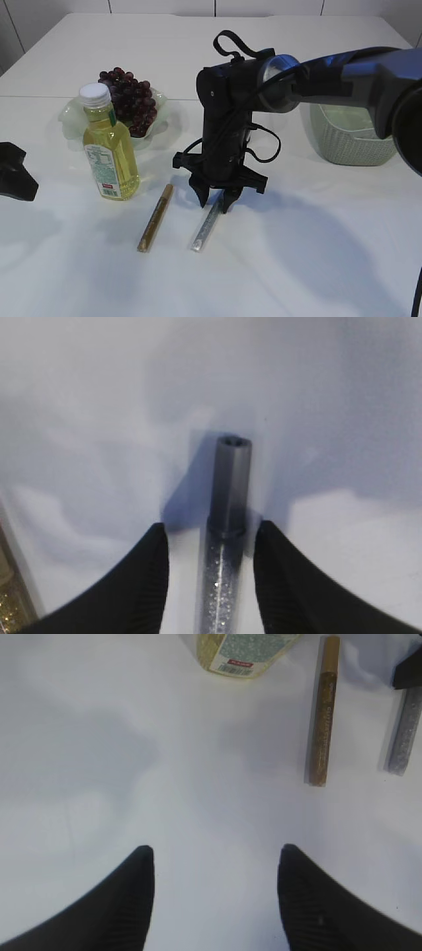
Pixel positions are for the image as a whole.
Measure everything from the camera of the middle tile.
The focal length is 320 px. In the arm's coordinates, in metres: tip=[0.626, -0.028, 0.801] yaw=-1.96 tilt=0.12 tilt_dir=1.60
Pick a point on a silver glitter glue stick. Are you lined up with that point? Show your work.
Silver glitter glue stick: pixel (224, 581)
Where the gripper would land: (209, 530)
Error right in the image: about 0.006 m
Error up in the image: about -0.015 m
Image right, in the arm's axes = (cos(yaw), sin(yaw)) = (cos(-1.96), sin(-1.96)) = (-0.379, -0.925)
Image up, in the arm's axes = (-sin(yaw), cos(yaw)) = (0.925, -0.379)
Move = error right * image right + error up * image up = 0.006 * (-0.379, -0.925) + (-0.015) * (0.925, -0.379) = (-0.016, 0.000) m
Target = tip + move = (0.626, -0.028) + (-0.016, 0.000) = (0.610, -0.028) m
Distance to move = sqrt((-0.016)^2 + 0.000^2) = 0.016 m
Lined up (within 0.02 m)? 0.016 < 0.02, so yes
